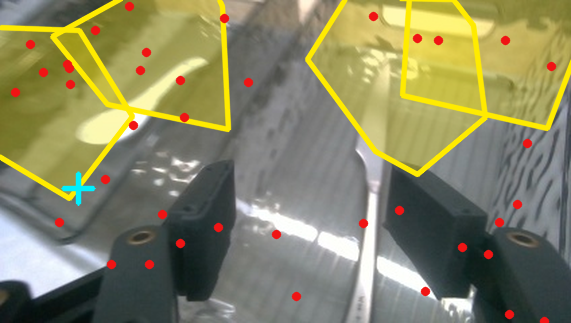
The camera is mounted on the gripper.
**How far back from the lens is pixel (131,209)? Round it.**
17 cm.

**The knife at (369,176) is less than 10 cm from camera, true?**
Nope.

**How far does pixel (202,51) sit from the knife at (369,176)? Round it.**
22 cm.

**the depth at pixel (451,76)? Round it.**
25 cm.

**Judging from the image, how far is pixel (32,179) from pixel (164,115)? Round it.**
13 cm.

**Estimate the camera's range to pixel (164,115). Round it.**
27 cm.

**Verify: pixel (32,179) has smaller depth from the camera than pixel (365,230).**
Nope.

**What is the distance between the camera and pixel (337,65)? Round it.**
27 cm.

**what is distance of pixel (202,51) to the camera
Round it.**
31 cm.

